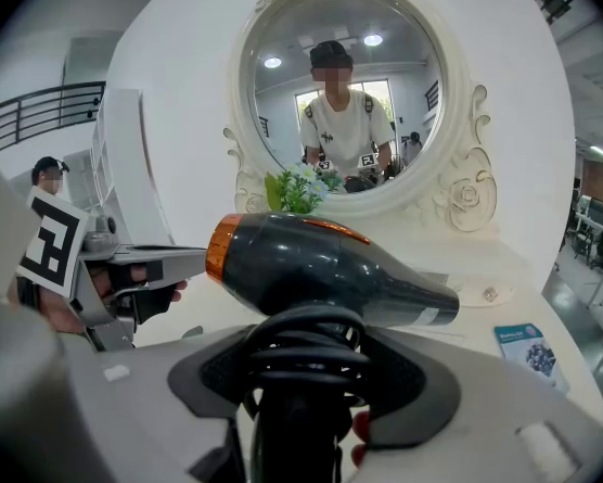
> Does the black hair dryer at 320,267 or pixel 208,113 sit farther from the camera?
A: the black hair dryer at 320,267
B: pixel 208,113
B
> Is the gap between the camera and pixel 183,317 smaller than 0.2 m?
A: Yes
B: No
B
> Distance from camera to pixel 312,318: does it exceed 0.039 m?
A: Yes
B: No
A
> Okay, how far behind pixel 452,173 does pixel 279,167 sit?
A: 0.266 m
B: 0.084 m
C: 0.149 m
C
